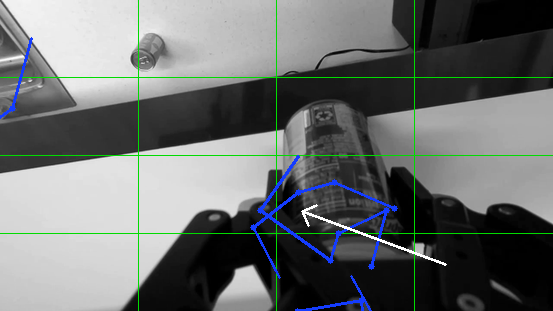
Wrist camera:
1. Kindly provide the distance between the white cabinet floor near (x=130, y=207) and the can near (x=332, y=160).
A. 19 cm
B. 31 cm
A. 19 cm
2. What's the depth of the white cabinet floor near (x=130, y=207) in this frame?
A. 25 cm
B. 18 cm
A. 25 cm
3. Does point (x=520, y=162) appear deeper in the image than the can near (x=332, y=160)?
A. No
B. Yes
B. Yes
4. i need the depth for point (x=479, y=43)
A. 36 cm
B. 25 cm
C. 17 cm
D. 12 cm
B. 25 cm
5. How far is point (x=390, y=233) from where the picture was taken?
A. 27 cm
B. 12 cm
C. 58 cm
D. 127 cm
B. 12 cm
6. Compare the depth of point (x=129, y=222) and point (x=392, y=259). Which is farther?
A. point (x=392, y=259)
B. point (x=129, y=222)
B. point (x=129, y=222)
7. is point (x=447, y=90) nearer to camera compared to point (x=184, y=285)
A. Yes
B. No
B. No
